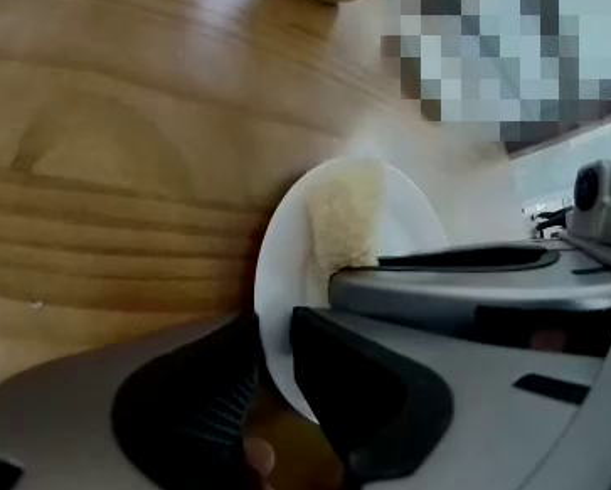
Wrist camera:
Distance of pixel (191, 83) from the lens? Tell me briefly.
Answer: From where the picture was taken, pixel (191, 83) is about 3.9 inches away.
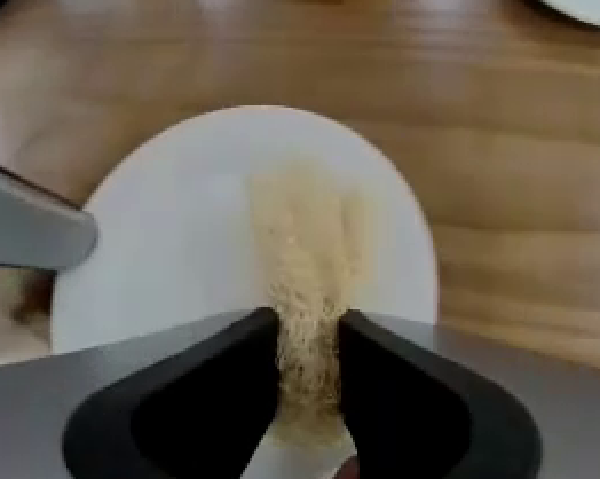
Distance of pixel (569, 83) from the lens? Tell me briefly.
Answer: From where the picture was taken, pixel (569, 83) is about 5.0 inches away.
